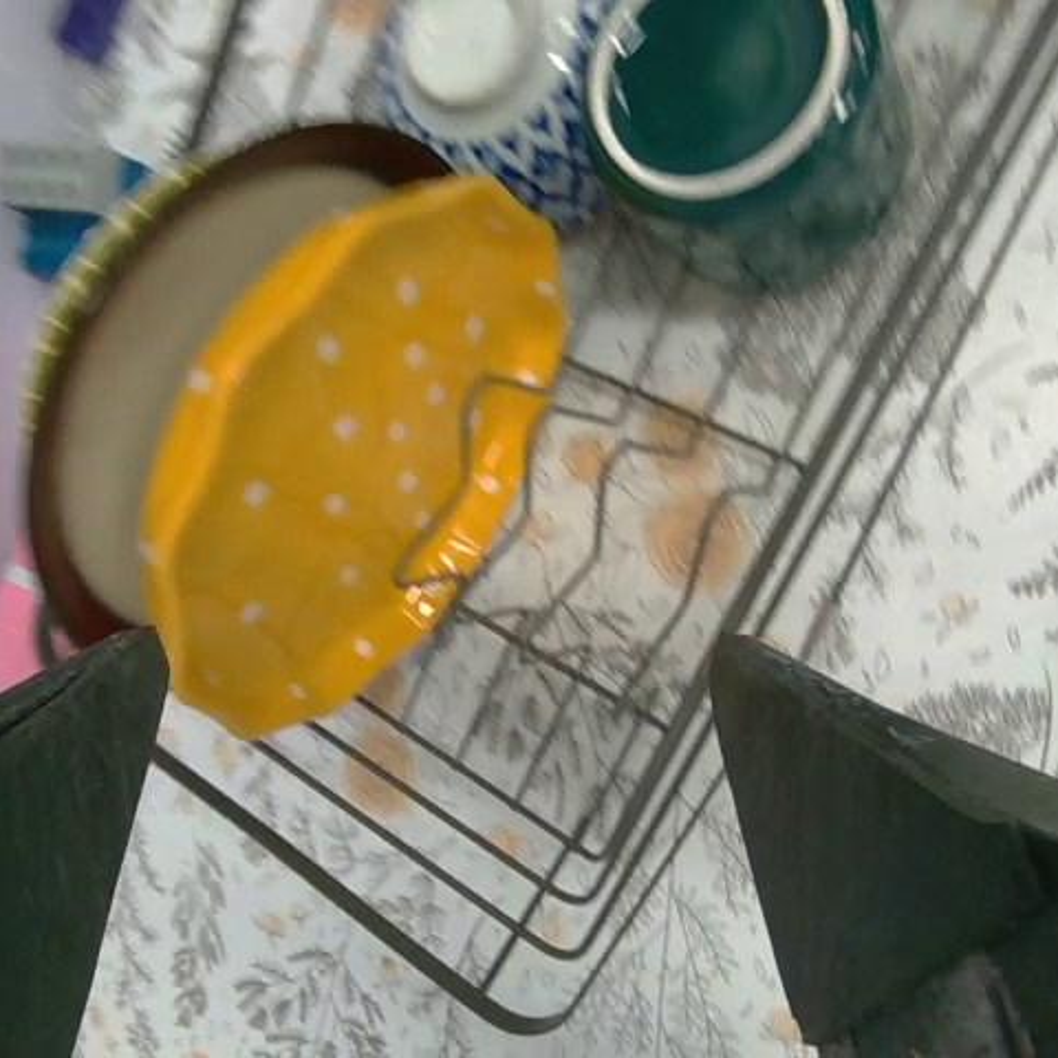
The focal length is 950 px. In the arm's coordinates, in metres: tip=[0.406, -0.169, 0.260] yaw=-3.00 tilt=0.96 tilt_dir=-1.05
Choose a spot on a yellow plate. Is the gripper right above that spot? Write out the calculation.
Yellow plate: at (344, 441)
Where the gripper would land: (731, 581)
Error right in the picture: about -0.096 m
Error up in the picture: about 0.047 m
Picture right, in the arm's axes = (cos(yaw), sin(yaw)) = (cos(-3.00), sin(-3.00)) = (-0.990, -0.141)
Picture up, in the arm's axes = (-sin(yaw), cos(yaw)) = (0.141, -0.990)
Move = error right * picture right + error up * picture up = -0.096 * (-0.990, -0.141) + 0.047 * (0.141, -0.990) = (0.102, -0.033) m
Target = tip + move = (0.406, -0.169) + (0.102, -0.033) = (0.508, -0.202) m
Length of the move = sqrt(0.102^2 + (-0.033)^2) = 0.107 m
Lined up (within 0.02 m)? 0.107 >= 0.02, so no
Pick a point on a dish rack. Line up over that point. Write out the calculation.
Dish rack: at (512, 772)
Where the gripper would land: (731, 581)
Error right in the picture: about -0.092 m
Error up in the picture: about -0.087 m
Picture right, in the arm's axes = (cos(yaw), sin(yaw)) = (cos(-3.00), sin(-3.00)) = (-0.990, -0.141)
Picture up, in the arm's axes = (-sin(yaw), cos(yaw)) = (0.141, -0.990)
Move = error right * picture right + error up * picture up = -0.092 * (-0.990, -0.141) + (-0.087) * (0.141, -0.990) = (0.079, 0.099) m
Target = tip + move = (0.406, -0.169) + (0.079, 0.099) = (0.485, -0.070) m
Length of the move = sqrt(0.079^2 + 0.099^2) = 0.127 m
Lined up before moving (within 0.02 m)? 0.127 >= 0.02, so no
